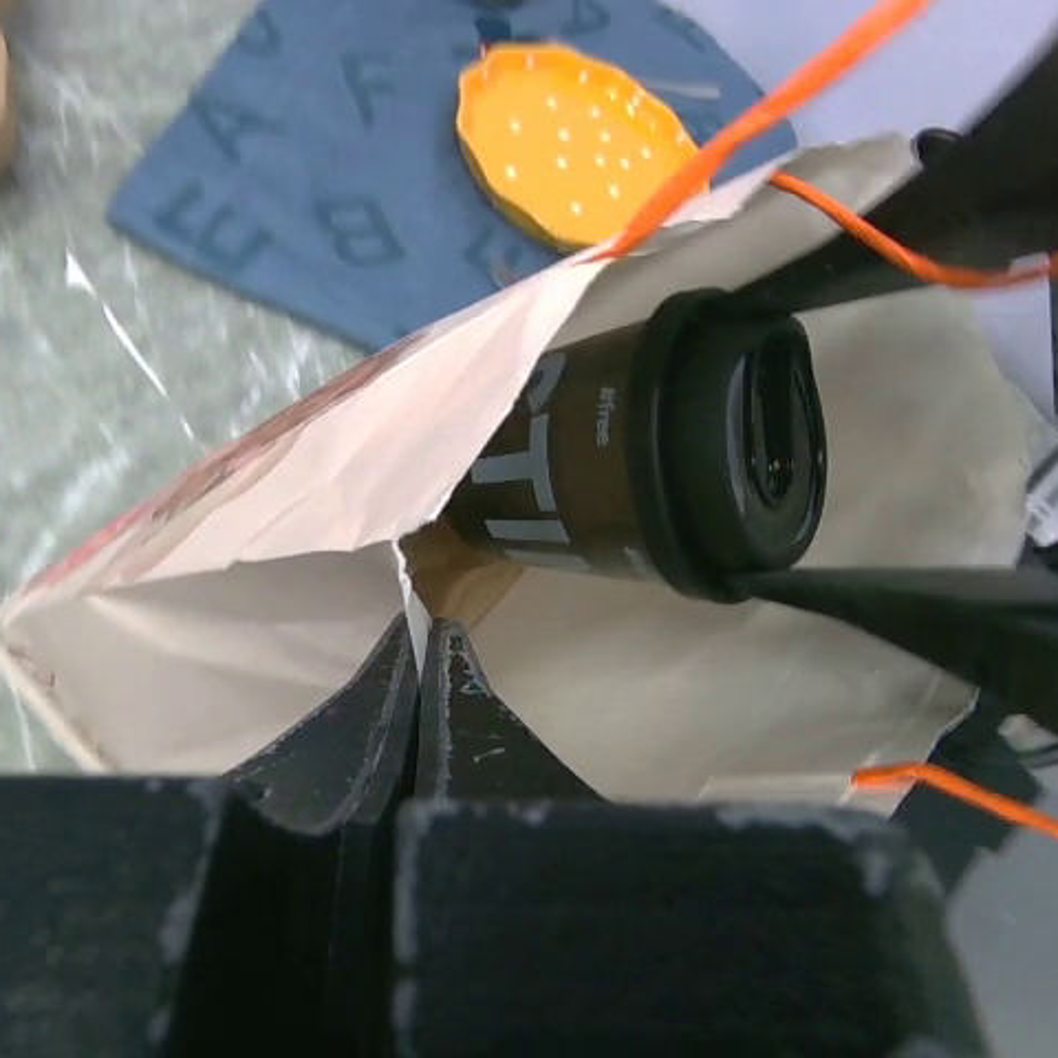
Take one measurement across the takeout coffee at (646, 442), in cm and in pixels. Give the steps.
Physical span ~ 7.5 cm
Endpoints: (621, 575), (675, 296)
Apparent span = sqrt((675 - 621)**2 + (575 - 296)**2) = 284 px
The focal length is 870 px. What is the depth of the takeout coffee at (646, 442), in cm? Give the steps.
Distance = focal length * physical span / apparent span = 870 * 7.5 / 284 = 23.0 cm
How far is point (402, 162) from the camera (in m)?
0.558
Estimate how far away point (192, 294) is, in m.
0.471
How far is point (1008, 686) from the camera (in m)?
0.162
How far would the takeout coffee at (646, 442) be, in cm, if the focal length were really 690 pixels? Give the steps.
Distance = focal length * physical span / apparent span = 690 * 7.5 / 284 = 18.2 cm
